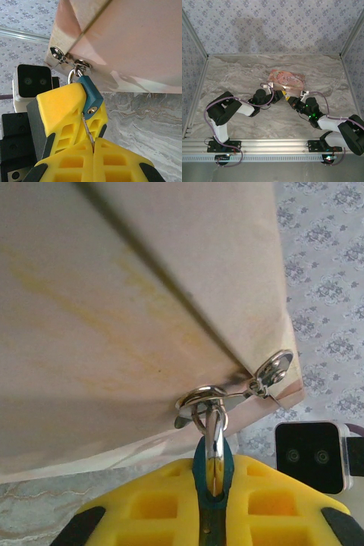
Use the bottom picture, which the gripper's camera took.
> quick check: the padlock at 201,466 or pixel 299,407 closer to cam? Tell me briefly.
Going with the padlock at 201,466.
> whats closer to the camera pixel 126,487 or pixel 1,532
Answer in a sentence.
Pixel 126,487 is the nearer one.
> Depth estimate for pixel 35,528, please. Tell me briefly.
About 15.9 centimeters from the camera.
